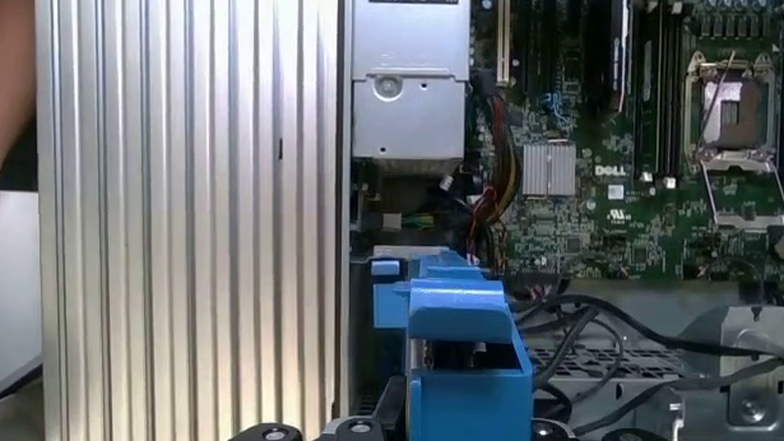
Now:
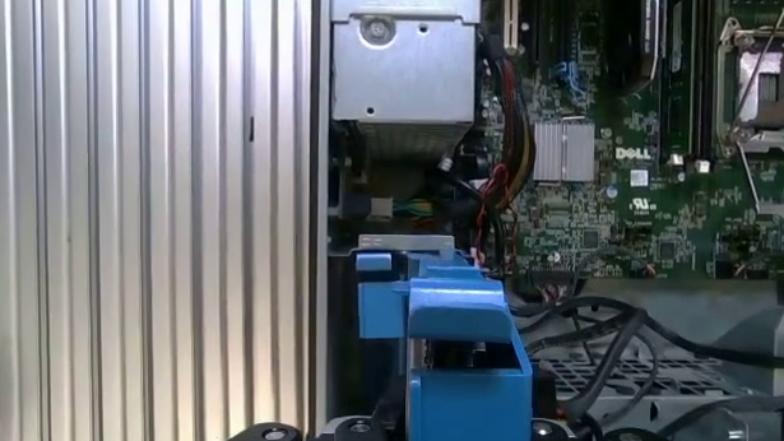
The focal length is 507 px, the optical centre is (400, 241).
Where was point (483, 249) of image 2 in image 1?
[478, 254]
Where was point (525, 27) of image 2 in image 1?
[516, 63]
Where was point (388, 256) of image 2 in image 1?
[396, 263]
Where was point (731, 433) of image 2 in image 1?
[671, 406]
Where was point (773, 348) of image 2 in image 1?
[720, 339]
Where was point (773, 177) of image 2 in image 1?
[734, 191]
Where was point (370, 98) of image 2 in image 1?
[382, 140]
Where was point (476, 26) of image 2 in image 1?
[465, 82]
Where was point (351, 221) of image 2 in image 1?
[367, 232]
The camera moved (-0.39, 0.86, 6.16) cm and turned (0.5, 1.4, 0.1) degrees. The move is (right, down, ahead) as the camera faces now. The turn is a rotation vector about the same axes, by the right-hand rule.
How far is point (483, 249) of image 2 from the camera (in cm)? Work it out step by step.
Match in image 1: (478, 254)
Lens distortion: small
Corrected for the turn = (478, 254) rotated by (-0.5, -1.4, -0.1) degrees = (465, 258)
Parallax in x = 465 - 483 = -18 px
Pixels from centre = 465 - 400 = 65 px
Depth = (focal length * move right - pixels from centre * move ahead) / parallax = (507 * (-0.39) - 65 * 6.16) / (-18) = (-197.73 - 400.4) / (-18) = -598.13 / (-18) = 33.2 cm
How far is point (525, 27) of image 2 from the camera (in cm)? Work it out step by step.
Match in image 1: (516, 63)
Lens distortion: small
Corrected for the turn = (516, 63) rotated by (-0.5, -1.4, -0.1) degrees = (502, 69)
Parallax in y = 69 - 27 = 42 px
Pixels from centre = 69 - 241 = -172 px
Depth = (focal length * move down - pixels from centre * move ahead) / parallax = (507 * 0.86 - (-172) * 6.16) / 42 = (436.02 - (-1059.52)) / 42 = 1495.54 / 42 = 35.6 cm
